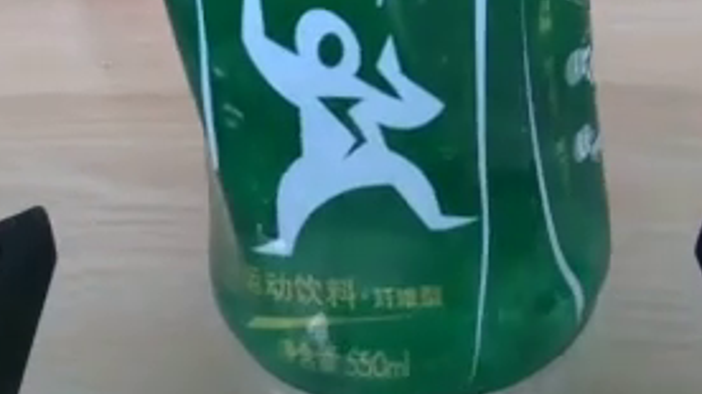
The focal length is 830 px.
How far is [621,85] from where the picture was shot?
255mm

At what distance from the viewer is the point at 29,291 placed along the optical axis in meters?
0.108

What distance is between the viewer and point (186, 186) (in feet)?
0.801

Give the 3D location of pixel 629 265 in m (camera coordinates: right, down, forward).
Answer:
(0.063, 0.016, 0.189)

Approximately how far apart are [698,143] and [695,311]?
6.6 centimetres

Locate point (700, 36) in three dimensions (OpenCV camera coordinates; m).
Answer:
(0.111, -0.050, 0.272)

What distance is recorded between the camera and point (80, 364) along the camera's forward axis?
18.6 centimetres

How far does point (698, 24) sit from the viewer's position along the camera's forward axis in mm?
279

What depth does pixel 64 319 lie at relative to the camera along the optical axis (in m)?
0.201

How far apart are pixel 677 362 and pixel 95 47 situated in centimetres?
26.1

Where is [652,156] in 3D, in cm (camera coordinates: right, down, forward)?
(7.9, -1.0, 22.2)

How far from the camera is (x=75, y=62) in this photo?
331 millimetres

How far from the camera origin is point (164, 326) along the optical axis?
193 mm

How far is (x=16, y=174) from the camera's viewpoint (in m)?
0.267
